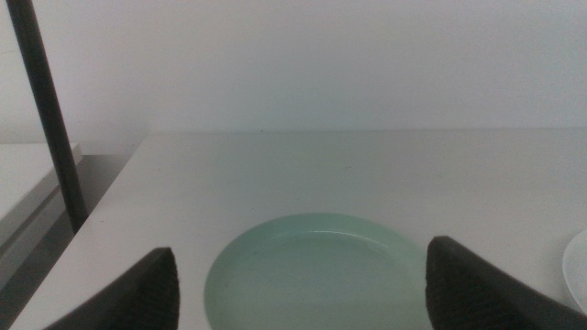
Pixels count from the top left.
How far ahead, along the approach direction, is the green bowl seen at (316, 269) from the gripper fingers, in m?
Roughly 0.204 m.
What's the approach distance from the fingertips to the dark upright pole, in m?
Looks like 0.283 m.
What lateral and vertical jog brings the TCP onto the line toward the green bowl, in m?
0.016 m to the right and 0.149 m down, roughly.
Tell me the sideways distance I'd have to cover to line up with the dark upright pole. (Unit: m)
That's 0.235 m to the left.
